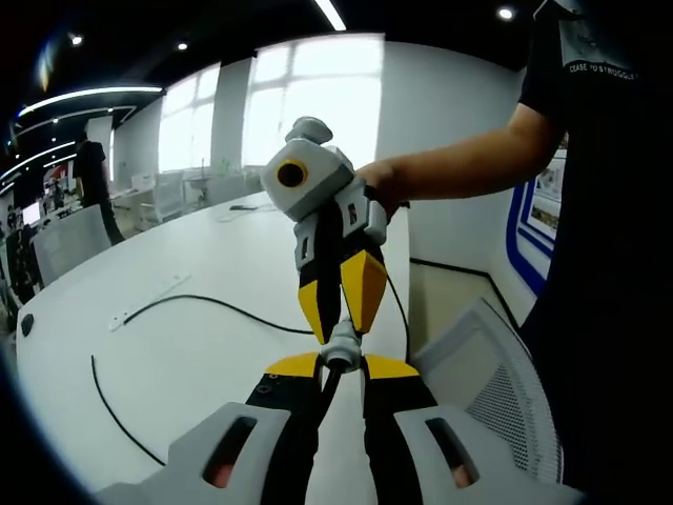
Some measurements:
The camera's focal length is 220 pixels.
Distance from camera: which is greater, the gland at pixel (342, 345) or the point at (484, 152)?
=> the point at (484, 152)
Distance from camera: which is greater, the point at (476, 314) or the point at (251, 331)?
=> the point at (251, 331)
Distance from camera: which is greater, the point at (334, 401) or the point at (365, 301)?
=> the point at (334, 401)
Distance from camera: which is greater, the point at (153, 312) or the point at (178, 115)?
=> the point at (178, 115)
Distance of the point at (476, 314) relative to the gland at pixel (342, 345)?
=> around 25.7cm
